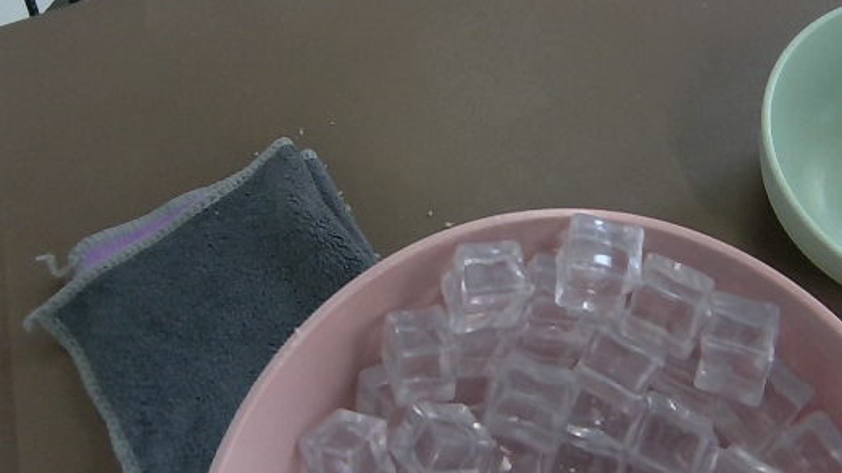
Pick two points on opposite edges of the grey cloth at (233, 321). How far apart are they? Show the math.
Actual size: about 12.6 cm
Endpoints: (96, 407), (364, 239)
Size in the image = sqrt((364 - 96)^2 + (407 - 239)^2) = 316 px
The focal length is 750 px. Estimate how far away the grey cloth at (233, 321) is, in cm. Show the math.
Depth = focal length * actual size / size in the image = 750 * 12.6 / 316 = 29.9 cm
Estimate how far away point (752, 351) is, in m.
0.223
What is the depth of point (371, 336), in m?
0.238
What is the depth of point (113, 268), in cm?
31.9
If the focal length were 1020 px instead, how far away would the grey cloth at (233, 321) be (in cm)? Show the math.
Depth = focal length * actual size / size in the image = 1020 * 12.6 / 316 = 40.7 cm
